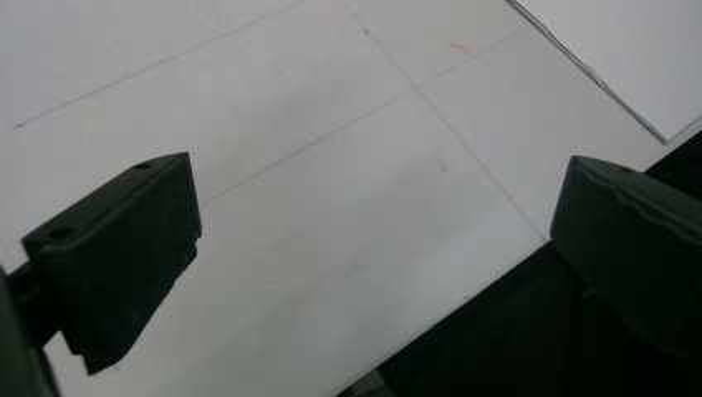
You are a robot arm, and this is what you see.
camera to the spot at pixel [252, 119] distance pls
(Unit: cm) Format: JSON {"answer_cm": 19.2}
If you measured straight from the spot at pixel [479, 298] to the spot at pixel [416, 164] with a ruler, what would you get (cm)? Format: JSON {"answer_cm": 7.1}
Camera distance of the spot at pixel [141, 191] (cm)? Format: JSON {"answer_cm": 6.7}
what depth is the spot at pixel [479, 298] at
(Unit: cm) Format: JSON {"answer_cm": 16.2}
Of the spot at pixel [454, 81] and the spot at pixel [108, 379], which lies nearer to the camera? Format: JSON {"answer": "spot at pixel [108, 379]"}
